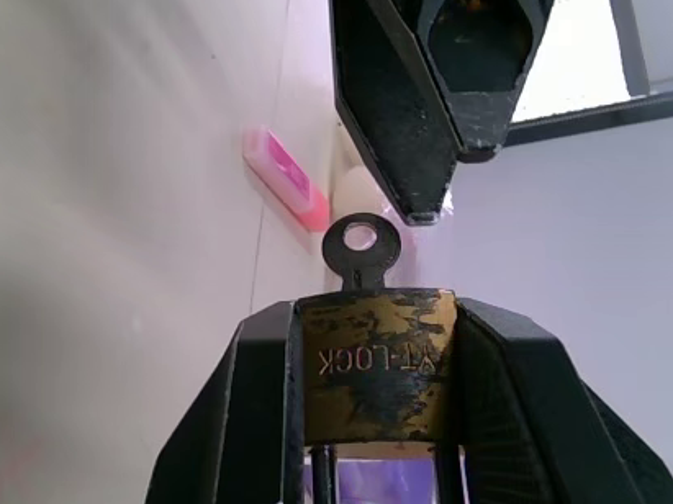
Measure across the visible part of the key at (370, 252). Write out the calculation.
True size ≈ 1.2 cm
Endpoints: (323, 252), (400, 252)
Size in the image = 400 - 323 = 77 px
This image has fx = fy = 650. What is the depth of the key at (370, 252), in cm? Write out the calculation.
Distance = focal length · true size / size in the image = 650 · 1.2 / 77 = 10.1 cm
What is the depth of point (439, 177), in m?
0.113
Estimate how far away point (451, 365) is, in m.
0.090
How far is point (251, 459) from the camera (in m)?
0.065
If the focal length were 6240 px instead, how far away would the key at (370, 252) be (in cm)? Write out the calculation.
Distance = focal length · true size / size in the image = 6240 · 1.2 / 77 = 97.2 cm
